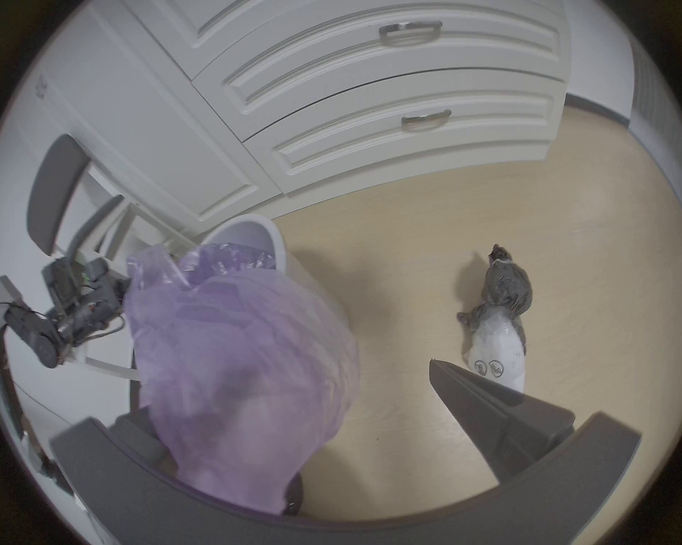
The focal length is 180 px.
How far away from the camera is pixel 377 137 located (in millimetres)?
352

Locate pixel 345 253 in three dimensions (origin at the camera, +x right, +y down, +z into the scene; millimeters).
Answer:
(11, -44, 430)

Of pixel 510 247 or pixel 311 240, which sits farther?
pixel 311 240

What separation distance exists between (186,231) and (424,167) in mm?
868

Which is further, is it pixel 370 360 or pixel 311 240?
pixel 311 240

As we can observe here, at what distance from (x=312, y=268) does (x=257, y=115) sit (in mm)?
366

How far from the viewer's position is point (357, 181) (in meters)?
0.472

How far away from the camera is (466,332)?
0.270 m

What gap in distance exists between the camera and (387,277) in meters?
0.368

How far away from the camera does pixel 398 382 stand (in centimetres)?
28.0

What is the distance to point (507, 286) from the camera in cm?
17.7

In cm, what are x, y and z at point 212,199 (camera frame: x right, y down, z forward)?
(-40.1, -22.9, 48.4)

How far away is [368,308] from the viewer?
1.166ft

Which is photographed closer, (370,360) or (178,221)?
(370,360)

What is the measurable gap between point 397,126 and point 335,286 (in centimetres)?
37.8

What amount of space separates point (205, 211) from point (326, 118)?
49.4 centimetres

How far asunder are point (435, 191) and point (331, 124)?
0.293 metres

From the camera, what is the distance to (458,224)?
1.165ft

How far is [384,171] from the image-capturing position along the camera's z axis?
0.441m

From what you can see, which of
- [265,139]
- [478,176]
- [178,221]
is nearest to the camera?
[265,139]

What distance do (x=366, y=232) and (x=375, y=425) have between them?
398mm

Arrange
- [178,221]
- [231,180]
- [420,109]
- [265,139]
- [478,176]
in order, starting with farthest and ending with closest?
[178,221] > [231,180] > [478,176] > [265,139] > [420,109]

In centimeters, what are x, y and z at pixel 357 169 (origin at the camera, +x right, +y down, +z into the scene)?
(4.3, -26.3, 43.6)
